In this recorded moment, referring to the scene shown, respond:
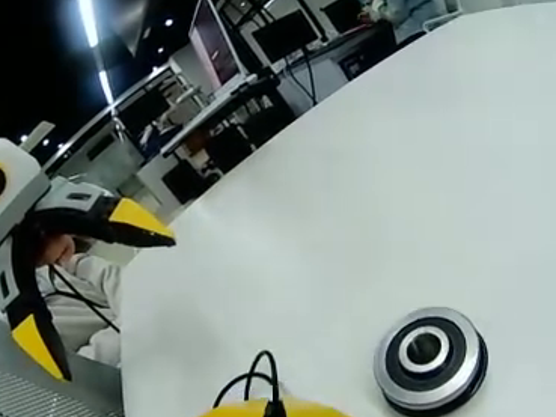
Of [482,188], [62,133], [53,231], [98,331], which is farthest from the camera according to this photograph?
[62,133]

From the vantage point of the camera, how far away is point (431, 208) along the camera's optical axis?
18.6cm

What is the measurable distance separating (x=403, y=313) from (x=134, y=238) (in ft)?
0.517

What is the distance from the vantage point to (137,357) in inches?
9.35

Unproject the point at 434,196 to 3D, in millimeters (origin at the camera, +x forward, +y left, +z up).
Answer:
(194, -104, 10)

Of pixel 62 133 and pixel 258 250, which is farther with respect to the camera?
pixel 62 133

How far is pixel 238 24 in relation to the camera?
4.157m

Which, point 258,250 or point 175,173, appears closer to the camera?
point 258,250

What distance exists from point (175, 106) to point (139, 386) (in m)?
3.620

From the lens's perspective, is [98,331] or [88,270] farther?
[88,270]

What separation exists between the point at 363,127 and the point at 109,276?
77.7 centimetres

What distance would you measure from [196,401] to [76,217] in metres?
0.146

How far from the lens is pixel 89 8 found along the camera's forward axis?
1996mm

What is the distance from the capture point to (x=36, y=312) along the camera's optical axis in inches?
5.59

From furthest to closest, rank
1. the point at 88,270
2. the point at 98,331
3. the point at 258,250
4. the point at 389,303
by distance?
1. the point at 88,270
2. the point at 98,331
3. the point at 258,250
4. the point at 389,303

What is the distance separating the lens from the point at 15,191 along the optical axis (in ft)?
0.568

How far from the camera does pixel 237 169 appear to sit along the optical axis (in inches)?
21.69

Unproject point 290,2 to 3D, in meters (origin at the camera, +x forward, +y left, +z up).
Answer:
(3.577, -0.190, 2.748)

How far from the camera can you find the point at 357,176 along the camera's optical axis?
0.278 m

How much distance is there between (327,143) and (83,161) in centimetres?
488.5

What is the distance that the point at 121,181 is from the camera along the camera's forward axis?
161.28 inches

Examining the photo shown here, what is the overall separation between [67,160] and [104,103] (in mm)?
1070

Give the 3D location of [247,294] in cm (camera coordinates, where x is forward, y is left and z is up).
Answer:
(22.5, 2.2, -6.2)
